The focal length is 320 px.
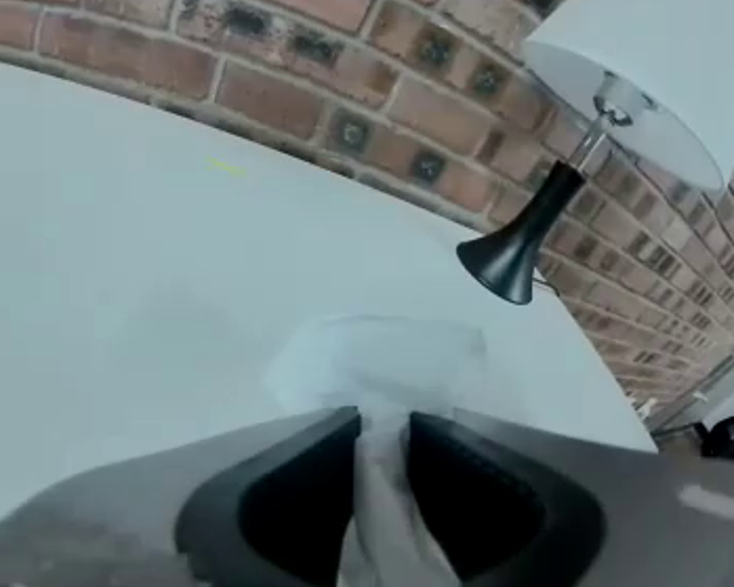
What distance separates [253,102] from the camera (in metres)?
0.29

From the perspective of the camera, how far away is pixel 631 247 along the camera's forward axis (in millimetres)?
475

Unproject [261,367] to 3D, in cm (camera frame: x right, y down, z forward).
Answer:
(-4.7, 3.3, 13.9)

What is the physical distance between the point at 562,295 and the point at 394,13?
52.7 centimetres

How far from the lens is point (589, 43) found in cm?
14.1

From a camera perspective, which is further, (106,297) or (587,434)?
(587,434)

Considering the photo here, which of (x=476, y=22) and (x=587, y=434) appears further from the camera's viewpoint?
(x=476, y=22)

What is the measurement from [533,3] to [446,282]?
0.31 metres

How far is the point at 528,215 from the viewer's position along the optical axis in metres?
0.28

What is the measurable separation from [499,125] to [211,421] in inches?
15.19

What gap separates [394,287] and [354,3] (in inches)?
10.68

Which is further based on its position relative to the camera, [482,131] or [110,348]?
[482,131]

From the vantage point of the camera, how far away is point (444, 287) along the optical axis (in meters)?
0.26

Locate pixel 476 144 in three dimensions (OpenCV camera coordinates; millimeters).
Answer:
(130, -174, 337)

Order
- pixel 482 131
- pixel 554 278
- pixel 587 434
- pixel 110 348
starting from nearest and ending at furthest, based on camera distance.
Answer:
1. pixel 110 348
2. pixel 587 434
3. pixel 482 131
4. pixel 554 278

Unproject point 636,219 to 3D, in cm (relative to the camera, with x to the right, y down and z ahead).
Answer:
(45.7, -11.1, 43.3)

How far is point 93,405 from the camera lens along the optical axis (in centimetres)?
9.3

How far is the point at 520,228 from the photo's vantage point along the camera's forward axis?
28.8cm

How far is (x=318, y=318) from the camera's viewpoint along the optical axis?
0.17 meters

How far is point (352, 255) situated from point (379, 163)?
166 mm

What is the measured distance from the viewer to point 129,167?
0.19 m

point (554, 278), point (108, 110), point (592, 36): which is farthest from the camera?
point (554, 278)

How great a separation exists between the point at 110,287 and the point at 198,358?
0.184 feet
